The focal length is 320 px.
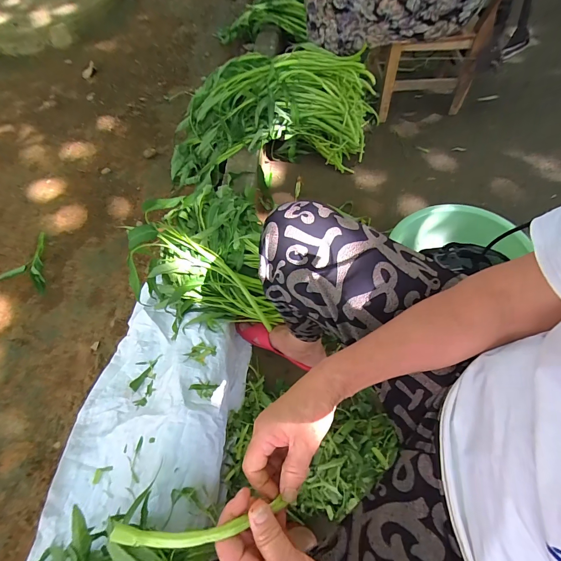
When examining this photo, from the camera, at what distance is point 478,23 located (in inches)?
37.04

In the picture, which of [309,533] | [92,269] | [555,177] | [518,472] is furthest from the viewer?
[555,177]

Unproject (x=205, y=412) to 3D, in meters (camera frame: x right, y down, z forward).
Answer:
(-0.149, 0.260, 0.636)

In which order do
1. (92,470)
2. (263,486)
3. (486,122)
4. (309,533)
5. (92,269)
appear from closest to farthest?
(263,486)
(309,533)
(92,470)
(92,269)
(486,122)

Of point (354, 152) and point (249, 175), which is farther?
point (354, 152)

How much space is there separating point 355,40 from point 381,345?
3.637 feet

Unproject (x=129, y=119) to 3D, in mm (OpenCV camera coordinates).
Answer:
(-623, -664, 1331)

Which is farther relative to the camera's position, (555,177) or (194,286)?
(555,177)

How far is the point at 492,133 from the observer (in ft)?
3.785

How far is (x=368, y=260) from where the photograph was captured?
0.387 meters

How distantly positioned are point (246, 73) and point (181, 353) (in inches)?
33.68

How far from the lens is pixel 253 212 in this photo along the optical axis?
815 millimetres

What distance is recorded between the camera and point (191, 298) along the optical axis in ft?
2.353

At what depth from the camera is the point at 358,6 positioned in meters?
0.950

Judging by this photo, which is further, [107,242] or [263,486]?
[107,242]

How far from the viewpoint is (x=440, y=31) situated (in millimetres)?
942

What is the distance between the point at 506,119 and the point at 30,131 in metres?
1.872

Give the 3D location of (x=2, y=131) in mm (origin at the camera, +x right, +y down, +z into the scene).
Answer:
(-1135, -607, 1313)

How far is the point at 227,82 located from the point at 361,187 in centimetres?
53.7

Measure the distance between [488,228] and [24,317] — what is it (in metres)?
1.286

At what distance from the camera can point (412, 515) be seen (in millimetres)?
329

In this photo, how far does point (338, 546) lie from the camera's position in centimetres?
32.0

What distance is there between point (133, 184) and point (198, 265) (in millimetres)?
633
